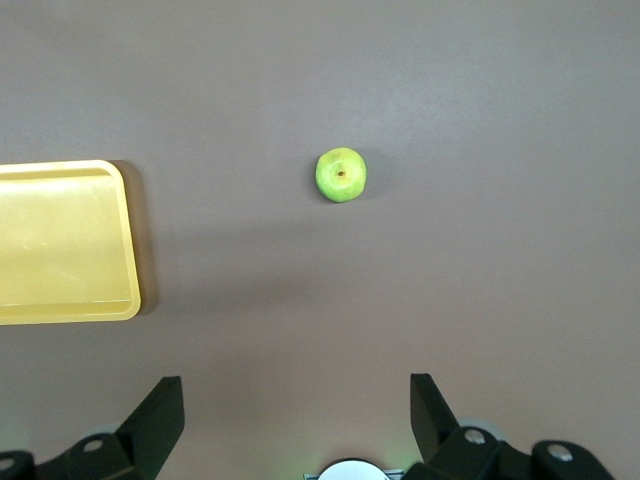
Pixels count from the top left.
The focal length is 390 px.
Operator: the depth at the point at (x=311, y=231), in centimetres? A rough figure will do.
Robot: It's about 63 centimetres away.
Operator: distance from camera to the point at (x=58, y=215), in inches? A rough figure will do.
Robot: Estimated at 25 inches.
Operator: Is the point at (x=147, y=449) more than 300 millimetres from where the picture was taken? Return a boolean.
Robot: false
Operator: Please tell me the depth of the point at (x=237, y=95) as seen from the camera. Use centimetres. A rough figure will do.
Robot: Its depth is about 59 centimetres.
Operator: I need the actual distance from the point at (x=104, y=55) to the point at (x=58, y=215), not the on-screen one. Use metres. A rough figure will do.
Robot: 0.27 metres
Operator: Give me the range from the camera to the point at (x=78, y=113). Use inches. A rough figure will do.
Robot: Depth: 24 inches.
